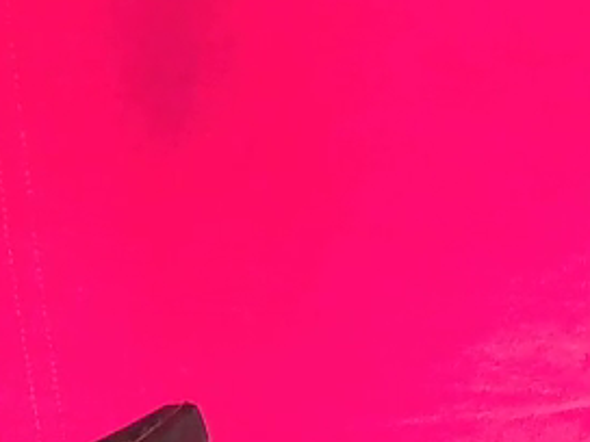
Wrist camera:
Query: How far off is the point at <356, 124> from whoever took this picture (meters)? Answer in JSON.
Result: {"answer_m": 0.247}
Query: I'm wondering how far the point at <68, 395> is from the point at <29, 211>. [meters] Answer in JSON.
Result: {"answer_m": 0.054}
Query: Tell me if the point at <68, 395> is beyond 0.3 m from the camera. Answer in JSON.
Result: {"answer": false}
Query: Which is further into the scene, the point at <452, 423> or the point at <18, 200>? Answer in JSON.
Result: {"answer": "point at <452, 423>"}
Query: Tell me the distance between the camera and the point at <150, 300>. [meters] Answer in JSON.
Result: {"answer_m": 0.248}
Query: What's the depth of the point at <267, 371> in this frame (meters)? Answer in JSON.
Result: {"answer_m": 0.261}
